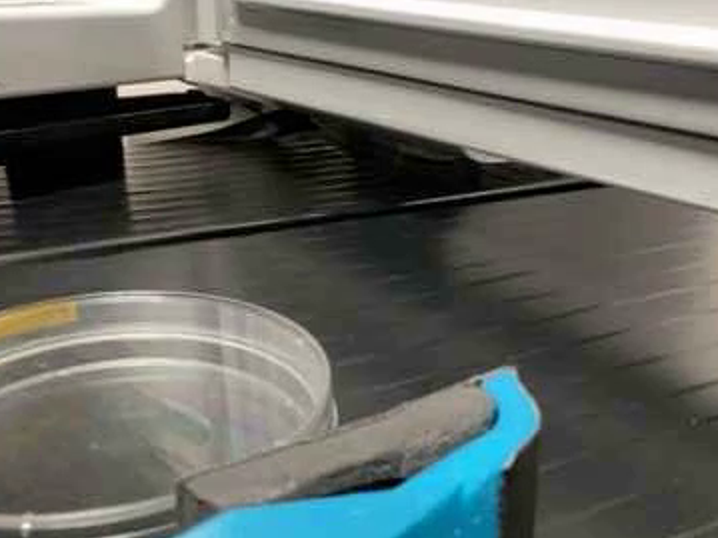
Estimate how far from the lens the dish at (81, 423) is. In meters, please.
Roughly 0.204 m
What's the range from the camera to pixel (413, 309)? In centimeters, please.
Roughly 28.4 cm
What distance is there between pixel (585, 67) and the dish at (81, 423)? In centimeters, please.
Roughly 17.3 cm
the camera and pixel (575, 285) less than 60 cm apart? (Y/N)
Y
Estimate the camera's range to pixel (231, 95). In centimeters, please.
Roughly 46.6 cm
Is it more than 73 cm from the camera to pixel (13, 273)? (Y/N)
N
